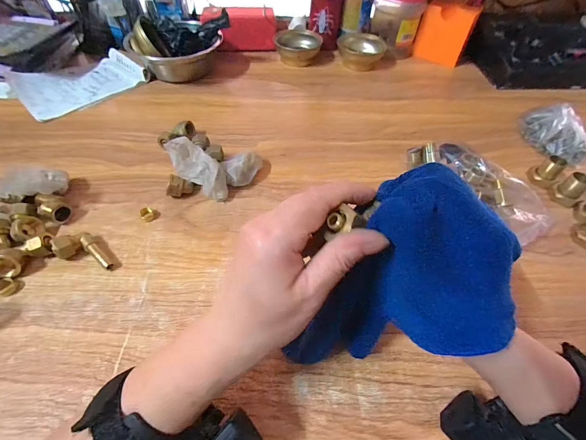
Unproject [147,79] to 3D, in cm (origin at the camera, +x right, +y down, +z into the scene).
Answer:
(-27.2, -26.3, 57.5)

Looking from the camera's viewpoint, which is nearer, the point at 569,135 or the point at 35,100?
the point at 569,135

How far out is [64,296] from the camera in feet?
1.011

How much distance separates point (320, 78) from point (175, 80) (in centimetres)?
28.2

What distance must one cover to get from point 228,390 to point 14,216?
1.020 feet

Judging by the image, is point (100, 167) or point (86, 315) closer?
point (86, 315)

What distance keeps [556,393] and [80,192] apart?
1.637 feet

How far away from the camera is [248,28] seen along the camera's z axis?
62.2 centimetres

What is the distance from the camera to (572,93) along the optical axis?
0.692 metres

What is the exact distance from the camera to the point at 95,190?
1.305ft

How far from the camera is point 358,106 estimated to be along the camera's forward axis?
0.550 m

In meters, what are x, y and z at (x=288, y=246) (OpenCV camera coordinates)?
(-0.002, 0.014, 0.159)

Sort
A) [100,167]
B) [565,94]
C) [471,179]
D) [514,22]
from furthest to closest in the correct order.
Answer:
[565,94]
[514,22]
[100,167]
[471,179]

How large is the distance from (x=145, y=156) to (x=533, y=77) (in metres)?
0.726

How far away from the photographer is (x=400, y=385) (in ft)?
0.860

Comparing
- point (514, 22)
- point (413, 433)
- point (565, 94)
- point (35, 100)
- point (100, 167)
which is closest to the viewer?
point (413, 433)

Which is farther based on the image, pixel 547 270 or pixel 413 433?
pixel 547 270

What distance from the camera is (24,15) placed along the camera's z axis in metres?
0.634

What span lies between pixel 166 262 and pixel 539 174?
0.499 meters

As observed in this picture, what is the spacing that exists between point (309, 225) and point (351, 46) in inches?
23.79

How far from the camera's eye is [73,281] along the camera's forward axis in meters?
0.319

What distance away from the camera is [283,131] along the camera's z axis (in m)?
0.490

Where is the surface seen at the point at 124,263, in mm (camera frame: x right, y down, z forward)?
(-181, 47, 330)
